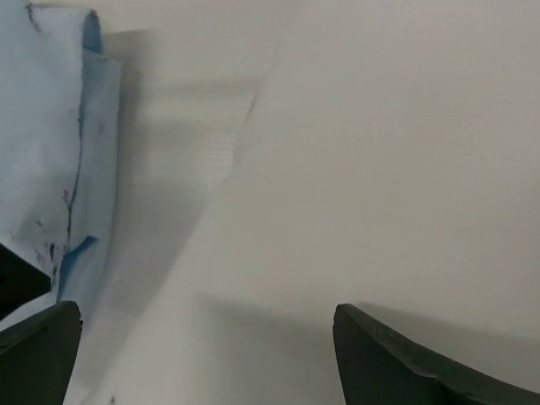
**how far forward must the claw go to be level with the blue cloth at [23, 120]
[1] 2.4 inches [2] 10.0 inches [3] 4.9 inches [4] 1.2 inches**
[2] 10.0 inches

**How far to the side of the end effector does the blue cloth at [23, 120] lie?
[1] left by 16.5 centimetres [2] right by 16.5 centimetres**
[1] left by 16.5 centimetres

